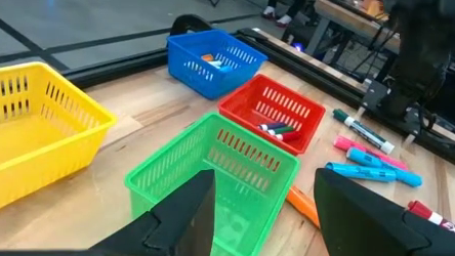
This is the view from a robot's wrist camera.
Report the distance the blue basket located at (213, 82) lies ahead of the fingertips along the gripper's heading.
379 millimeters
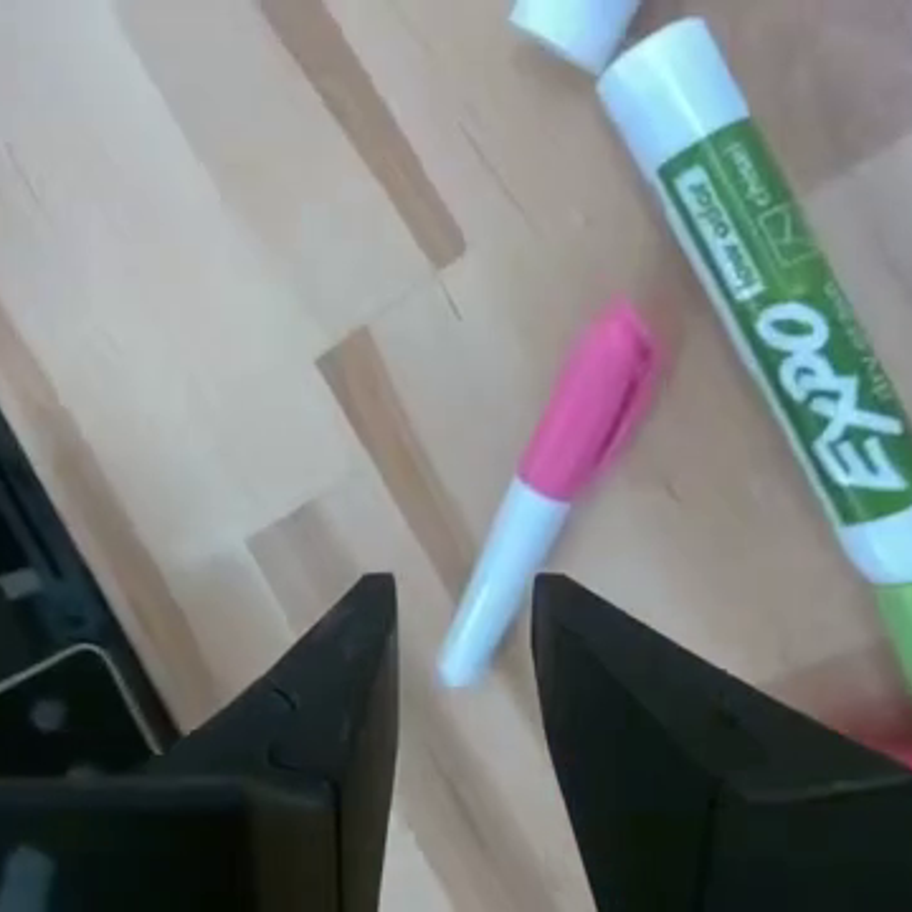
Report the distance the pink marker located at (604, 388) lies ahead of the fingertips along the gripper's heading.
46 millimeters
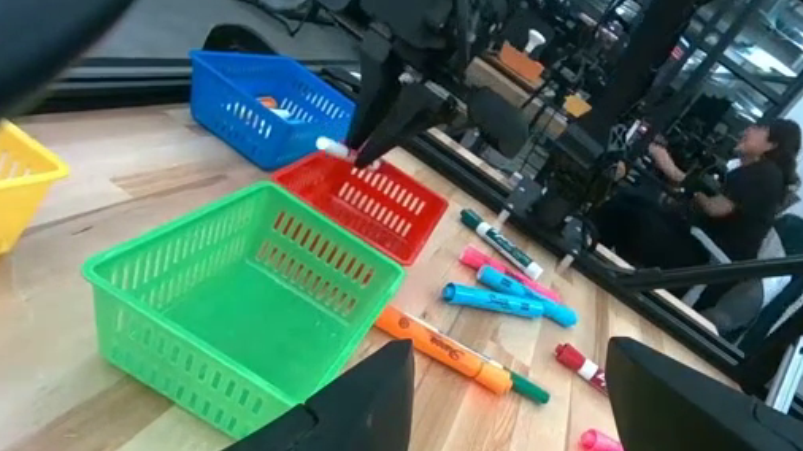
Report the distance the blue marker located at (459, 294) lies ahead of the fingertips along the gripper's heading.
329 millimeters
